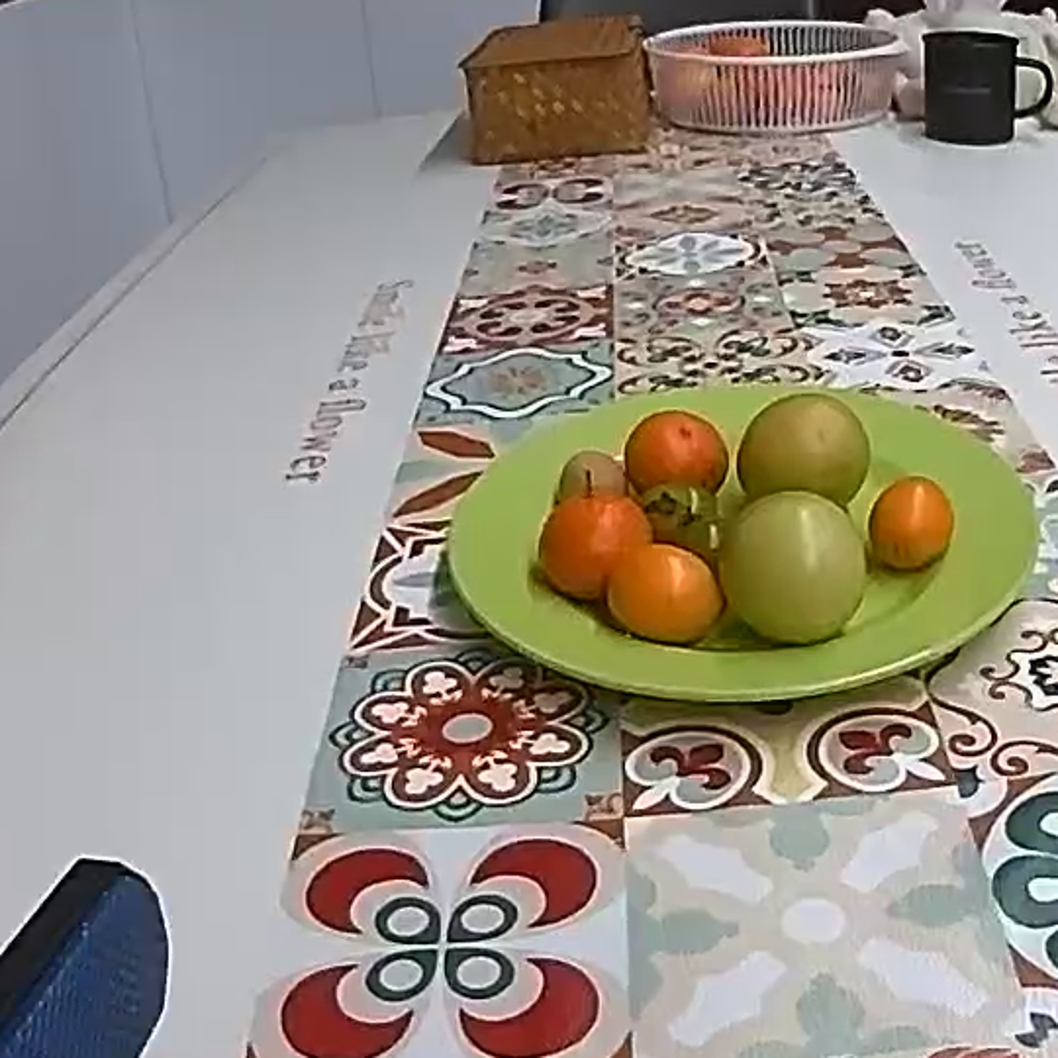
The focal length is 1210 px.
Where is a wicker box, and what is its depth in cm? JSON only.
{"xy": [549, 87], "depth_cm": 101.2}
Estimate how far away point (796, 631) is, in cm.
38.5
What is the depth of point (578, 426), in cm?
52.4
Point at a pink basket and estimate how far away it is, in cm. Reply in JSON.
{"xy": [723, 79], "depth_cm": 106.4}
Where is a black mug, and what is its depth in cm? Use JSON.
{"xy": [972, 69], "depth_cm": 99.2}
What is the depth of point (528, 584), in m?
0.432
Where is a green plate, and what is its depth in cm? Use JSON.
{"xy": [919, 618], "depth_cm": 39.6}
